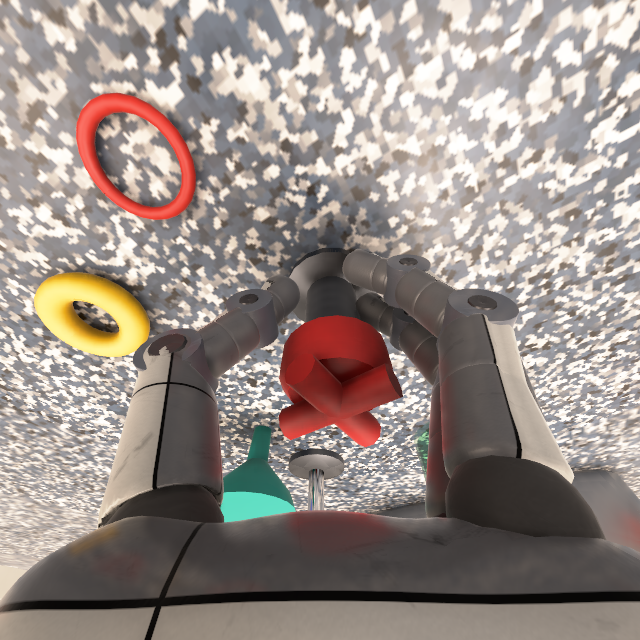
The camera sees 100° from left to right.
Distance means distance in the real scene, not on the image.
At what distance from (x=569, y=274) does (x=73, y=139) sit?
25.7cm

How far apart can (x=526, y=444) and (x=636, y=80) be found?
0.156 metres

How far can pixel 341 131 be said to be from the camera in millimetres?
112

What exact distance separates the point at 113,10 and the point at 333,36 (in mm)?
77

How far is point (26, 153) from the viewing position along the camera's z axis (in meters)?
0.117

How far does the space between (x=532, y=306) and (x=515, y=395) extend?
151mm

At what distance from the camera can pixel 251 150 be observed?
116 millimetres

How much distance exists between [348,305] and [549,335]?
0.154 m

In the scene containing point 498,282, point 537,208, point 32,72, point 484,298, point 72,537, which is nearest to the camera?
point 484,298

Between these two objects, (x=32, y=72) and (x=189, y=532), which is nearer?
(x=189, y=532)

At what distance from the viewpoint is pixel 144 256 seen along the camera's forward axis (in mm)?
146

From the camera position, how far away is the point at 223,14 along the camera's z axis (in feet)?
0.303

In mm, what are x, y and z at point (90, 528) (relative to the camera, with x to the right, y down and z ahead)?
(-364, 330, 421)

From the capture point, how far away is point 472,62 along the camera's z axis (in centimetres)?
9.9

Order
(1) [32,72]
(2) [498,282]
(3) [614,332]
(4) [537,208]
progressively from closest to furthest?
(1) [32,72] < (4) [537,208] < (2) [498,282] < (3) [614,332]

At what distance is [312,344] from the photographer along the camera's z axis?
91mm

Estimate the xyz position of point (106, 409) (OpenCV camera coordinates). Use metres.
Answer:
(-0.186, 0.078, 0.231)

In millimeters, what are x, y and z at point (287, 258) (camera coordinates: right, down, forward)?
(-18, -34, 147)

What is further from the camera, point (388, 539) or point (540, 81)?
point (540, 81)

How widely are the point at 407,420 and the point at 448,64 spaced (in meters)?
0.236

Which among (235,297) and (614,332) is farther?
(614,332)

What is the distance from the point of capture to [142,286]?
157 mm

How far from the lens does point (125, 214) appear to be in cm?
13.3
